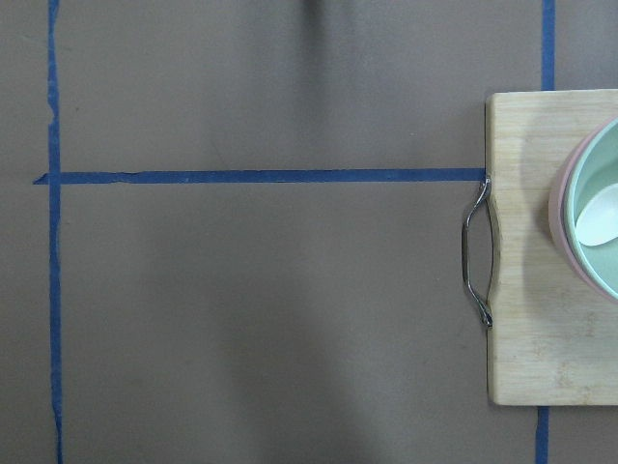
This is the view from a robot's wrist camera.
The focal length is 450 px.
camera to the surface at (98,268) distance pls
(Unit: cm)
about 37.6 cm
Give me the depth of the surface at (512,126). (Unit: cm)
about 33.7 cm
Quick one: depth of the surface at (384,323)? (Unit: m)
about 0.362 m
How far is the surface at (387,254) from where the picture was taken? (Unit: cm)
about 36.1 cm
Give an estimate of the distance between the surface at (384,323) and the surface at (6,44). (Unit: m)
about 0.394 m
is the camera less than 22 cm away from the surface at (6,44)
no
